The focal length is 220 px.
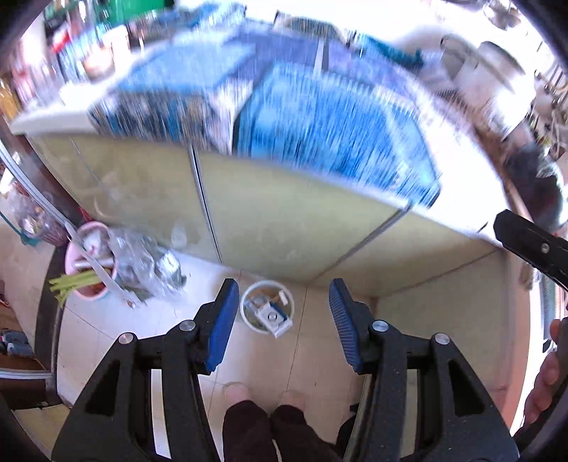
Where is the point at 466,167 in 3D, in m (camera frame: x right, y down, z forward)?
(0.293, -0.100, 0.247)

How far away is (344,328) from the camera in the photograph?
8.5cm

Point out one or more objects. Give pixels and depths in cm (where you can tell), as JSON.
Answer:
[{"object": "crumpled clear plastic bag", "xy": [145, 263]}, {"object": "pink bucket", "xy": [88, 291]}, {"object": "small white trash bin", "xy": [245, 302], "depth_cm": 69.8}, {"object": "blurred blue patterned cloth", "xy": [319, 124], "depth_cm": 20.9}, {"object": "cabinet", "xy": [277, 220], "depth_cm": 42.5}]

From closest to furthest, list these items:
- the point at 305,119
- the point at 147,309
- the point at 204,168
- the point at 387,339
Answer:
the point at 387,339
the point at 305,119
the point at 204,168
the point at 147,309

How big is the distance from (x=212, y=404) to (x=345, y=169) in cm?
92.4

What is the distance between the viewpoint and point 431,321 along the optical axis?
1.632 ft

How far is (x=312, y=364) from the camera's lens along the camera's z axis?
0.765m

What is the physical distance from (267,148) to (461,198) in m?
0.264

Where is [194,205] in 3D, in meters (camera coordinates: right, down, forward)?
(-0.194, -0.052, 0.441)

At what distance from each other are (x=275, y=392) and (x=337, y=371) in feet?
0.896

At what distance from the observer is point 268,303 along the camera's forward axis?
720mm

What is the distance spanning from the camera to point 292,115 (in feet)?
0.682

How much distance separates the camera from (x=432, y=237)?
1.144 ft

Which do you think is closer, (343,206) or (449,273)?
(343,206)

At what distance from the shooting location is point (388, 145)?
0.216 m

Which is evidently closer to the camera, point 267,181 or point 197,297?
point 267,181

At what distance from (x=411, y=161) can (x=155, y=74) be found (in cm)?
37.1

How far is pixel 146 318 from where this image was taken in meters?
0.717
